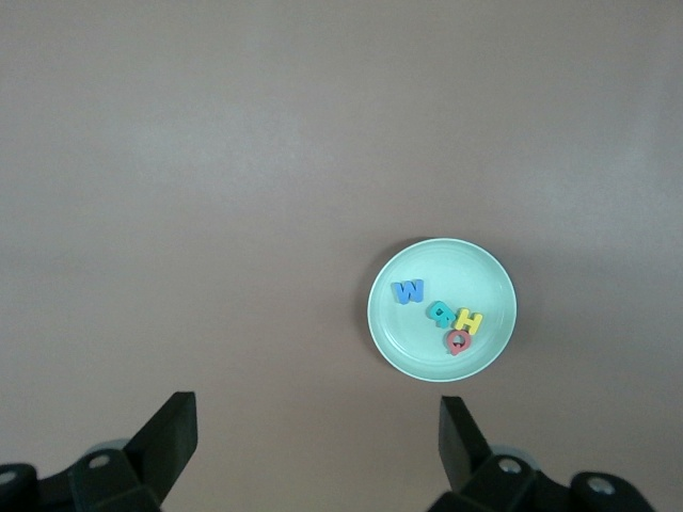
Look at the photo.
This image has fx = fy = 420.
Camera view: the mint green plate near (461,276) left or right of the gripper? right
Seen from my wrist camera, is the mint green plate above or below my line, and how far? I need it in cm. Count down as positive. -0.4
